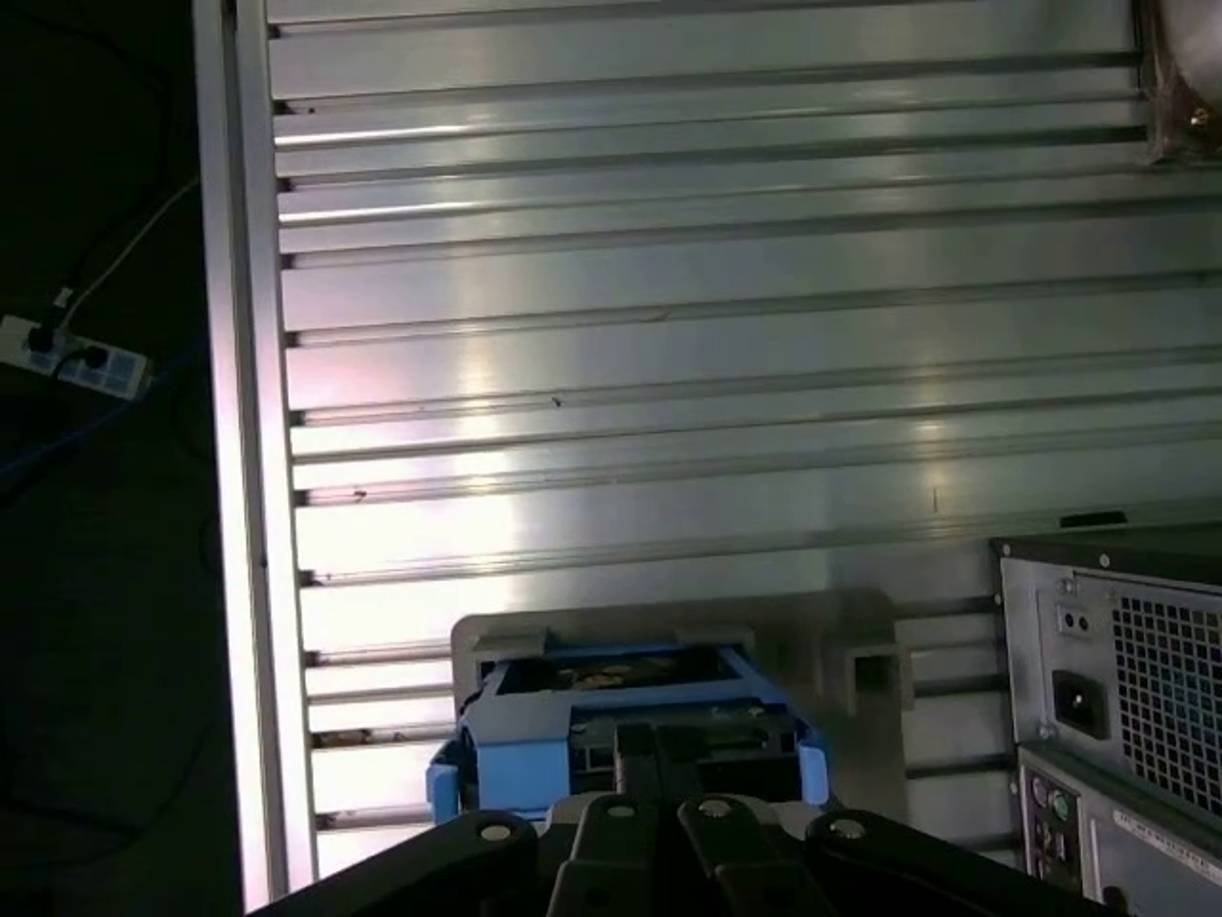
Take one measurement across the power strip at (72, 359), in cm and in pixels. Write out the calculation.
Physical size ≈ 7.5 cm
Edge pixels: (65, 382), (79, 337)
Size in the image = sqrt((79 - 65)^2 + (382 - 337)^2) = 47 px
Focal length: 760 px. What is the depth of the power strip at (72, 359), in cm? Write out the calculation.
Depth = focal length * physical size / size in the image = 760 * 7.5 / 47 = 121.3 cm
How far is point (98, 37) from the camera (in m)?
1.219
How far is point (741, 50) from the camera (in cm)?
38.8
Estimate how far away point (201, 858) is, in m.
1.172
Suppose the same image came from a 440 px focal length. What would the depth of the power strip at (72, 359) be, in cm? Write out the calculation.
Depth = focal length * physical size / size in the image = 440 * 7.5 / 47 = 70.2 cm
